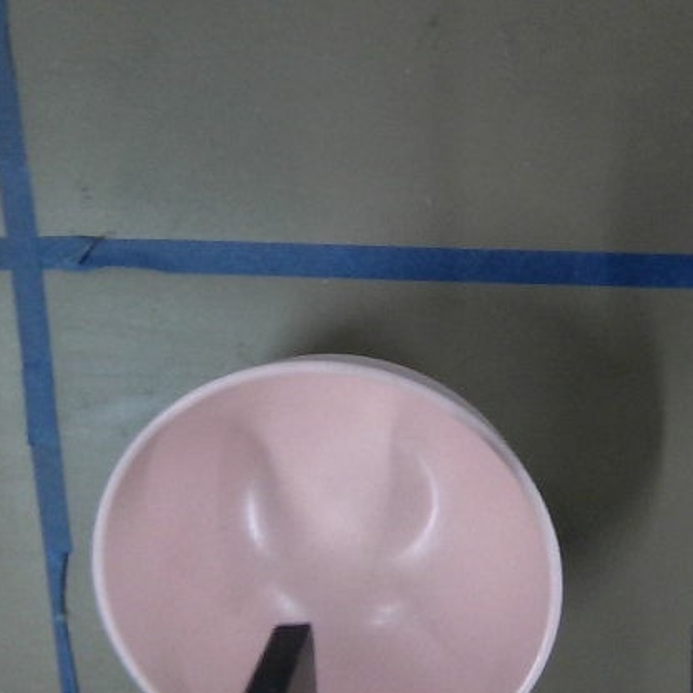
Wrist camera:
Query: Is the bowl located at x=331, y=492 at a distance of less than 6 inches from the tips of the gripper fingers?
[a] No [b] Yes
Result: b
